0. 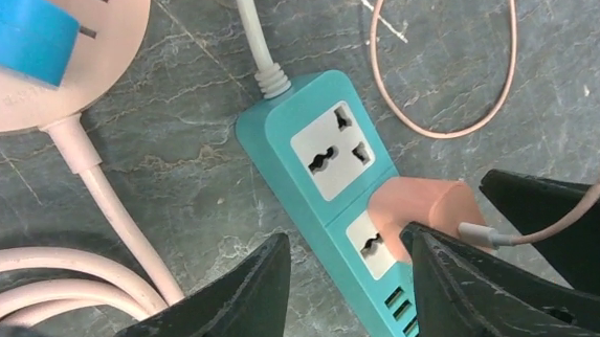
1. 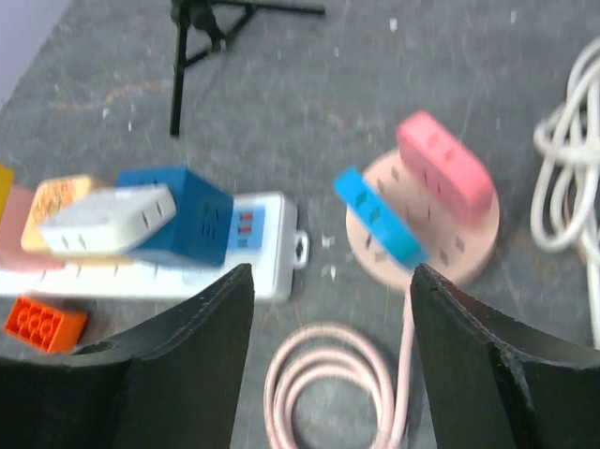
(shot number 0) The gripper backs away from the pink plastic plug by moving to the left.
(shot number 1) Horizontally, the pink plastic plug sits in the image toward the right.
